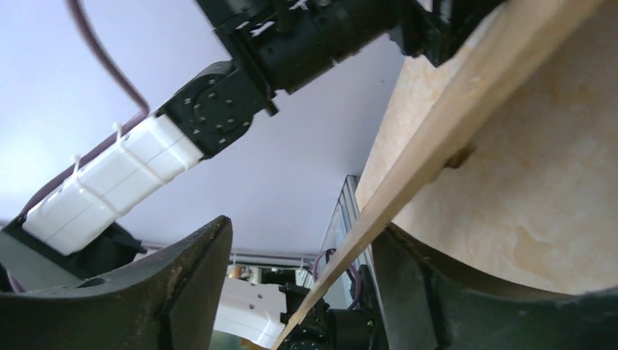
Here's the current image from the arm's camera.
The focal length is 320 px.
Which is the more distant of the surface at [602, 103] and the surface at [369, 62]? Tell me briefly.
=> The more distant is the surface at [369, 62].
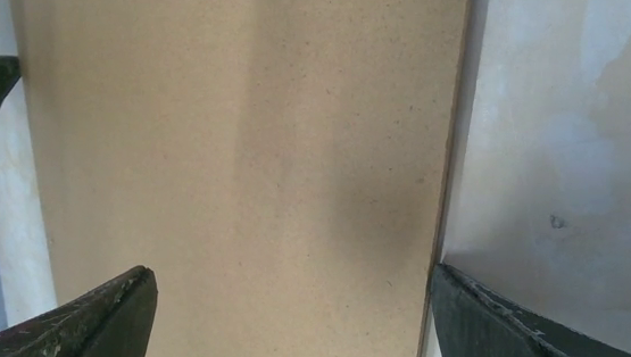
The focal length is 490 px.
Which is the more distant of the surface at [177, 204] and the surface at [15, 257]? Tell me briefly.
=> The more distant is the surface at [15, 257].
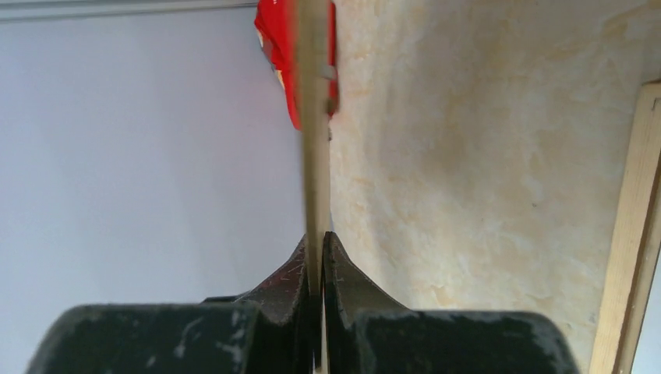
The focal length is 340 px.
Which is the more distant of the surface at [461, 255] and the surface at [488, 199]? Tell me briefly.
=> The more distant is the surface at [461, 255].
